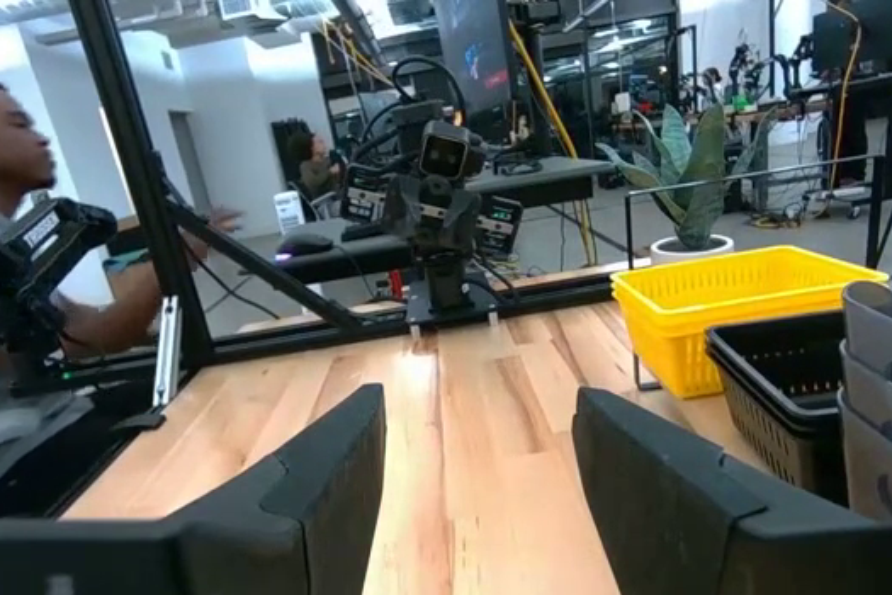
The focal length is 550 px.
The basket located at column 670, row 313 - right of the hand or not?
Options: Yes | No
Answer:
Yes
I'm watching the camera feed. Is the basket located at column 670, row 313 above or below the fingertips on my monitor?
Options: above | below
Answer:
above
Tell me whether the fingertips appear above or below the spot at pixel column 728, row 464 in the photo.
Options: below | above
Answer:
above
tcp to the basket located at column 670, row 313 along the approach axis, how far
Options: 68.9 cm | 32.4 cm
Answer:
32.4 cm
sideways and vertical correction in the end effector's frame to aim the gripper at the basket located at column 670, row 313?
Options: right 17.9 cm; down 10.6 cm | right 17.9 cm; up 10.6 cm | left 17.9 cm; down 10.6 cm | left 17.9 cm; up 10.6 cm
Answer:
right 17.9 cm; down 10.6 cm
